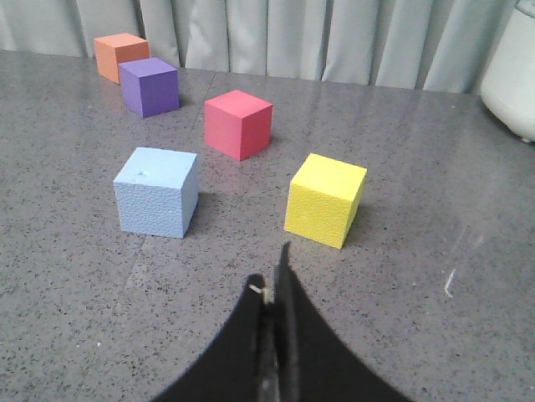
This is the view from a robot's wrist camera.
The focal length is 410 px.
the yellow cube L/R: right
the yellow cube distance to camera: 377 millimeters
